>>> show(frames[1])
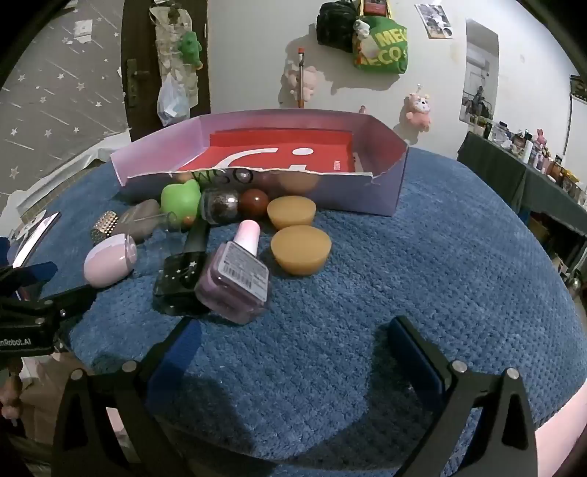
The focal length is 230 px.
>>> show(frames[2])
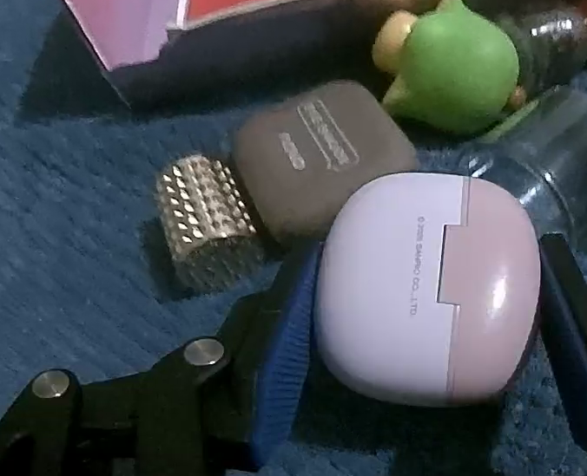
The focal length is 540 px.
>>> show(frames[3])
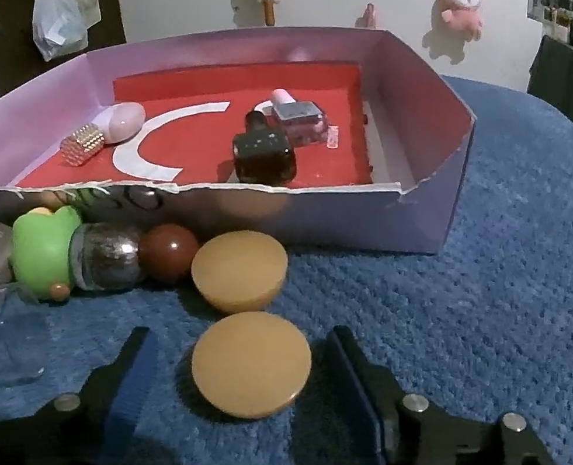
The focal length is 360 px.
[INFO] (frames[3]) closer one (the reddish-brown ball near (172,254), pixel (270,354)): pixel (270,354)
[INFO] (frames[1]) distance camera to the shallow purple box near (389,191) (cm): 17.3
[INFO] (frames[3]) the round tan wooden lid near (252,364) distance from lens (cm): 10.5
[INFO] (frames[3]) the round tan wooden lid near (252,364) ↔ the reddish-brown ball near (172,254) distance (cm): 6.0
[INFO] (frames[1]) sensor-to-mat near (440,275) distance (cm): 13.8
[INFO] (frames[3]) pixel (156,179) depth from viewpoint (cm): 21.5
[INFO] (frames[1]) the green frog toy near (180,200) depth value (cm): 16.5
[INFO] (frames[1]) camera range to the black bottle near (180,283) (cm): 11.1
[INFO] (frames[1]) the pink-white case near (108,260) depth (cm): 12.1
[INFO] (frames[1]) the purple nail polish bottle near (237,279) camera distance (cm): 10.0
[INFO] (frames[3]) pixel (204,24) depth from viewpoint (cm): 130.3
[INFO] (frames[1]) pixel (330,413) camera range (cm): 8.0
